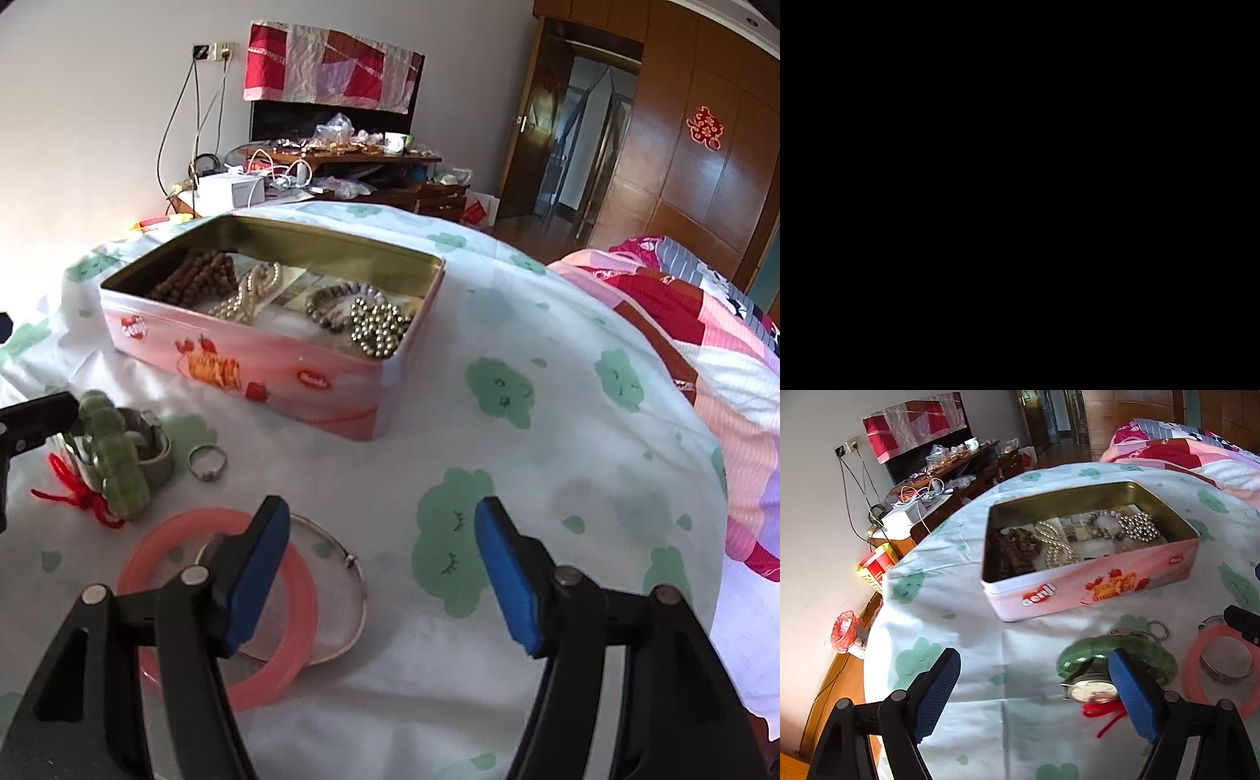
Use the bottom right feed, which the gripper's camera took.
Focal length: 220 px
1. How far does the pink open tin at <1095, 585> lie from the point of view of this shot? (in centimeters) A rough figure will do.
In this image, the depth of the pink open tin at <1095, 585> is roughly 17cm.
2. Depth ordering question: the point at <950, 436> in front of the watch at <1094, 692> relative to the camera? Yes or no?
no
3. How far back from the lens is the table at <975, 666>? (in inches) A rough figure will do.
The table at <975, 666> sits 6in from the camera.
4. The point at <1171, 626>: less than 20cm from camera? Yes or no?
yes
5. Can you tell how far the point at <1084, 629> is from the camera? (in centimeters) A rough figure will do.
The point at <1084, 629> appears at a camera distance of 17cm.
